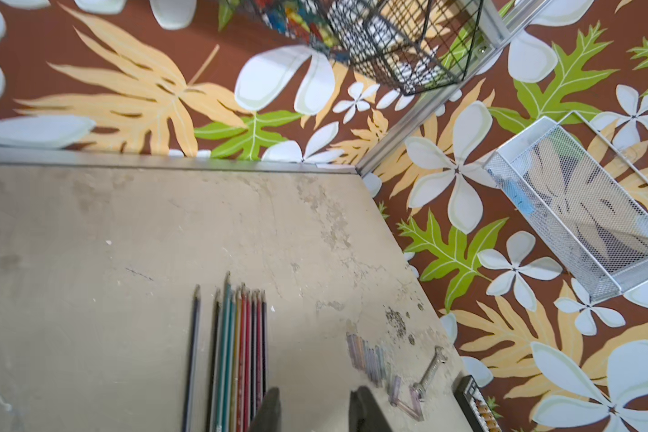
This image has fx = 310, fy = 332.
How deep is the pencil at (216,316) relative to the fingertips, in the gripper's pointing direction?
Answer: 0.228 meters
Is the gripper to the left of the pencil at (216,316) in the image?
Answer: no
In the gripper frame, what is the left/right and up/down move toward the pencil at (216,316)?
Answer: left: 0.125 meters, then down: 0.166 meters
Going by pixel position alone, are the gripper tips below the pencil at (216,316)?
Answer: yes
